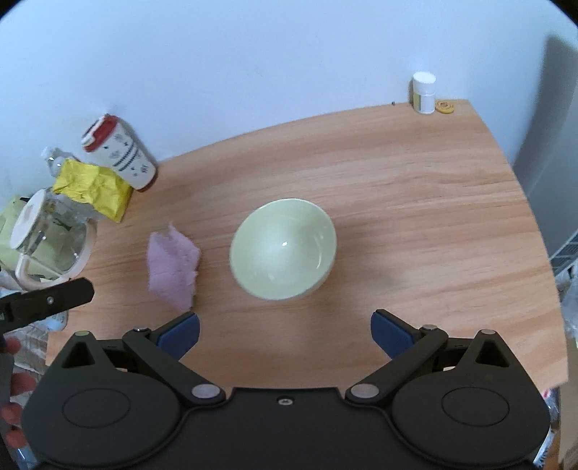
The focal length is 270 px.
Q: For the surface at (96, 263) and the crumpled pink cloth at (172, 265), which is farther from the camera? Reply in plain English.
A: Looking at the surface at (96, 263) and the crumpled pink cloth at (172, 265), the one further back is the surface at (96, 263).
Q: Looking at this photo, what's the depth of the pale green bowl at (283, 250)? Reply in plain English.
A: Relative to the camera, the pale green bowl at (283, 250) sits at a depth of 31.5 cm.
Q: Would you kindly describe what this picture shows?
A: A black gripper with blue pads reaches over a table where a pale round bowl sits in the middle, with a crumpled cloth and several containers to the left.
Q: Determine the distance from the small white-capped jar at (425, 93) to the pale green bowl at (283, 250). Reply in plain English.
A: The straight-line distance between the small white-capped jar at (425, 93) and the pale green bowl at (283, 250) is 34.1 cm.
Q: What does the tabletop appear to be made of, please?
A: It appears to be made of wood, or of something with a wood-grain finish.
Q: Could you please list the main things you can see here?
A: I can see a pale bowl, a crumpled pinkish-purple cloth, a yellow packet, some jars and containers, a wooden table and a black gripper.
